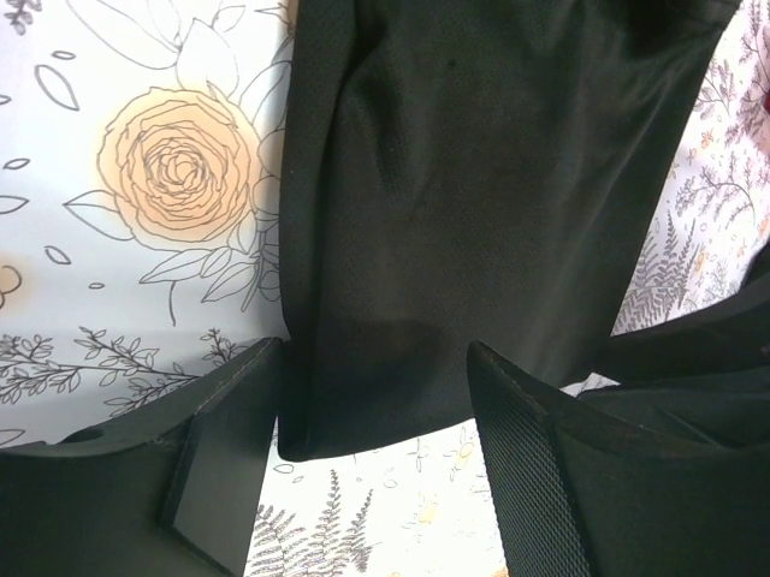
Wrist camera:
Operator: Estimate the straight-line distance from the gripper tips to the black cloth seen at (479, 147).
Robot: About 0.083 metres.
